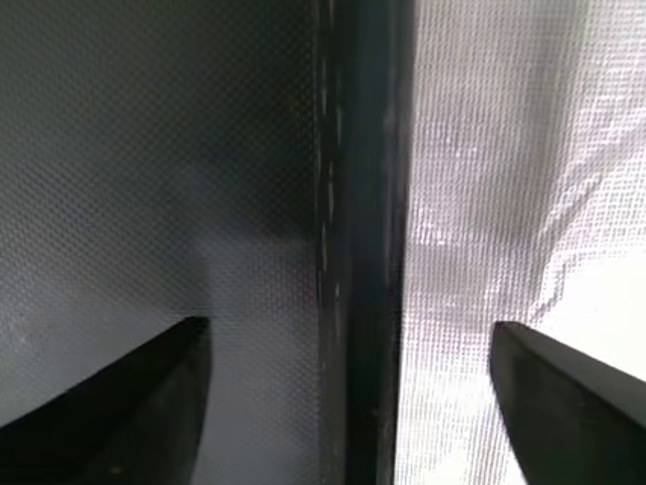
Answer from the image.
How far off is the point at column 422, row 466 from whoever took this picture?
Around 13.3 cm

Is the camera more than 3.9 cm away from the point at column 137, row 396? True or false?
True

How far from the camera would you say the point at column 536, row 217 is?
Around 11.1 cm

In this image, is the point at column 467, row 125 over 25 cm away from the camera? True or false?
False

Which is farther away in this picture, the point at column 260, row 444 or the point at column 137, row 123?
The point at column 260, row 444

Give the 3D distance separating the point at column 137, row 396 and the point at column 422, row 466.
Around 8.2 cm

